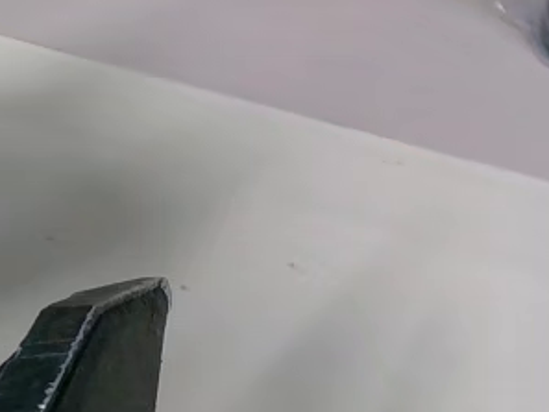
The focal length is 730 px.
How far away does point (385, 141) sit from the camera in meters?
0.261

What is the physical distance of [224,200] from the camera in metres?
0.223

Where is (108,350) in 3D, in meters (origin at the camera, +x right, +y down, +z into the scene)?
(-0.017, 0.015, 0.077)

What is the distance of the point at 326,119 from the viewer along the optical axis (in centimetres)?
26.9

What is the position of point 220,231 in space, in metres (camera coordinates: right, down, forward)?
(-0.015, 0.008, 0.210)

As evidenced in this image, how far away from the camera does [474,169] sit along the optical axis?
0.253m

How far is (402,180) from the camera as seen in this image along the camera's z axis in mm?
241

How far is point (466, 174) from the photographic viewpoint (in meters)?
0.250

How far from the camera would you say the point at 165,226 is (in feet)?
0.693

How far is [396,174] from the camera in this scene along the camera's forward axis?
0.244 meters

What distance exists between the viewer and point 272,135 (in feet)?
0.843

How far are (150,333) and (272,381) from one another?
0.074 m

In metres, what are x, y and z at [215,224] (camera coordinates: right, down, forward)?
(-0.017, 0.006, 0.213)
